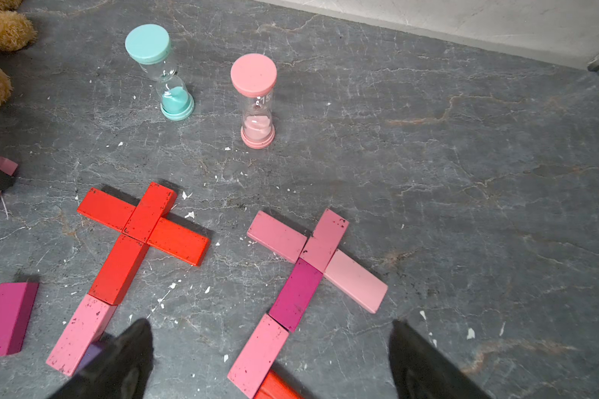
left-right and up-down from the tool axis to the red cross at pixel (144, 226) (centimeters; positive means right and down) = [-14, 7]
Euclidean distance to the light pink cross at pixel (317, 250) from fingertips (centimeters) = 17
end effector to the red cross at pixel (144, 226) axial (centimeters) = 16
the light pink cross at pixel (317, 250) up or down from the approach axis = down
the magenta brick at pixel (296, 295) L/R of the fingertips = right
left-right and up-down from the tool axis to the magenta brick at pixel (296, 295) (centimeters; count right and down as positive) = [2, 11]
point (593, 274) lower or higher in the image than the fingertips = higher
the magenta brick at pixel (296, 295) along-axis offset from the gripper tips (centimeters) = 12
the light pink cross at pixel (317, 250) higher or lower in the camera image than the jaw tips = higher
